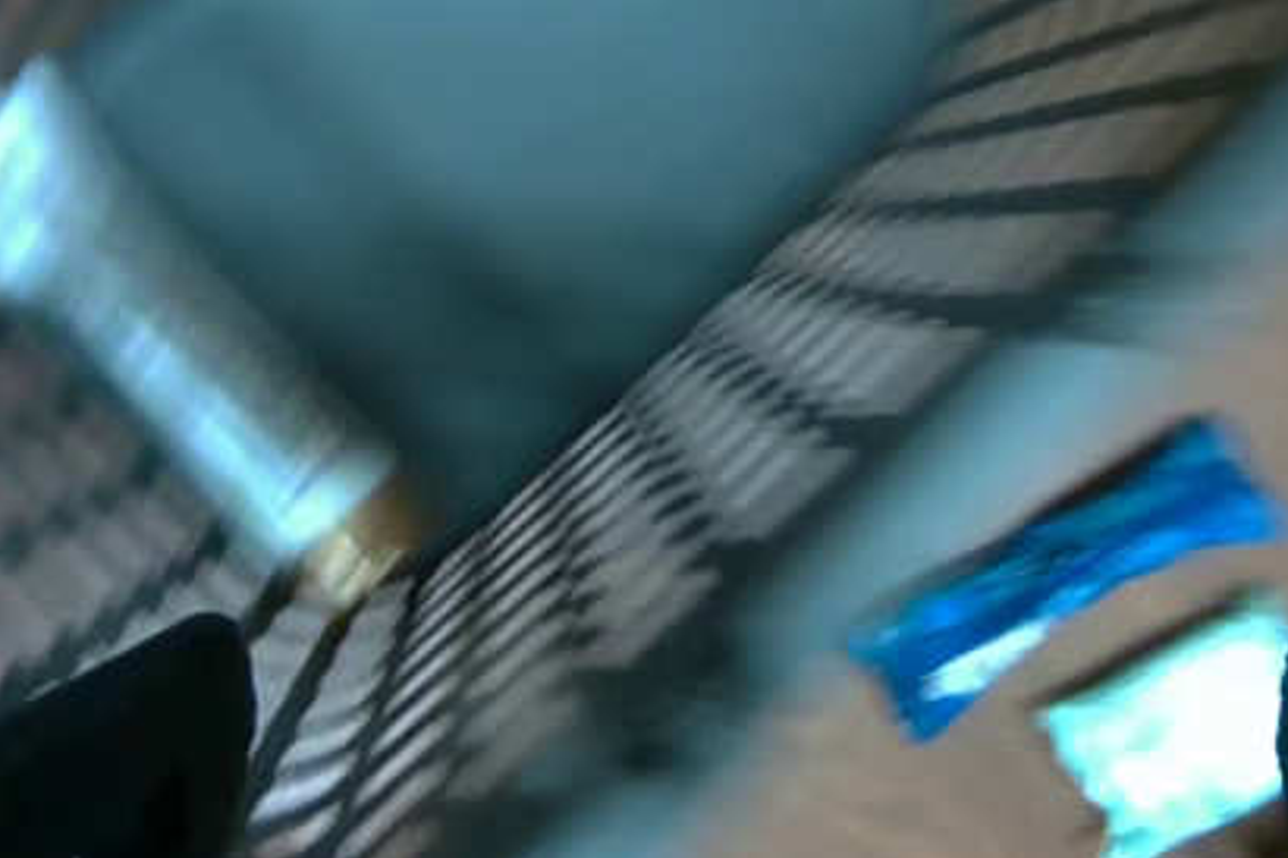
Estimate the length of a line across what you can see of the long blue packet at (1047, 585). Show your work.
True span ≈ 18.7 cm
Edges: (884, 680), (1243, 472)
Apparent span = √((1243 - 884)² + (680 - 472)²) = 415 px
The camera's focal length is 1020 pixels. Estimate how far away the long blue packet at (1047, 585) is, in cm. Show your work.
Distance = focal length · true span / apparent span = 1020 · 18.7 / 415 = 46.0 cm
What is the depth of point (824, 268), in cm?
32.3
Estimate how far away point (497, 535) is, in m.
0.348
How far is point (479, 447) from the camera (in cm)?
39.9
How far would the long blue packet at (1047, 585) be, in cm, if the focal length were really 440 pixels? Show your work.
Distance = focal length · true span / apparent span = 440 · 18.7 / 415 = 19.8 cm
